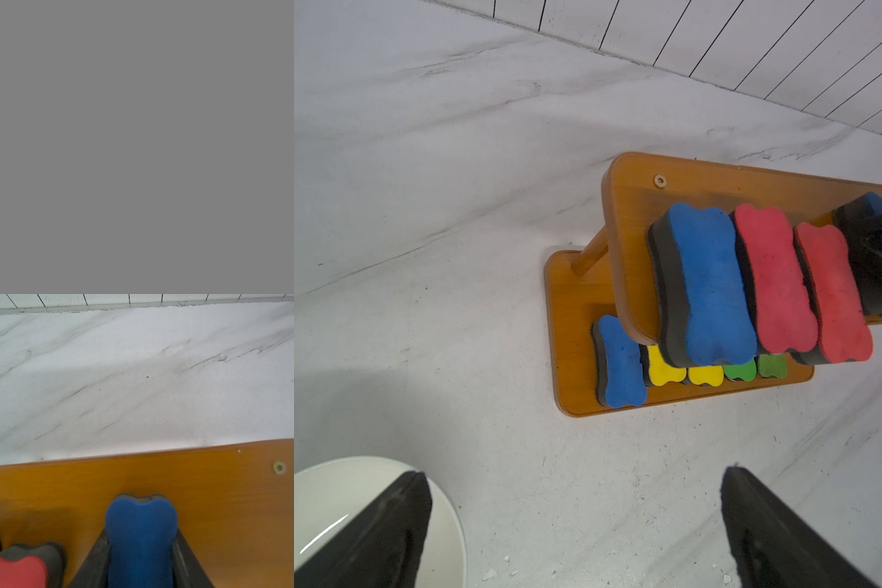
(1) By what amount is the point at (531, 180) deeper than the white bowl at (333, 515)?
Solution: 11.4 cm
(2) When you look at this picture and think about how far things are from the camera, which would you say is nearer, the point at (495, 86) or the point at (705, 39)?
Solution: the point at (495, 86)
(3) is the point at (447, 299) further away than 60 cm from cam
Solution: no
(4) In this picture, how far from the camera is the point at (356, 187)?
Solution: 25.4 cm
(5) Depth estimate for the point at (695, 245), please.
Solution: 15.2 cm
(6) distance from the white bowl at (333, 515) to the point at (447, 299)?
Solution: 15.1 cm
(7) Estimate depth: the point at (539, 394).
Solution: 26.9 cm
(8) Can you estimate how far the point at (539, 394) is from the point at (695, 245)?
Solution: 17.6 cm
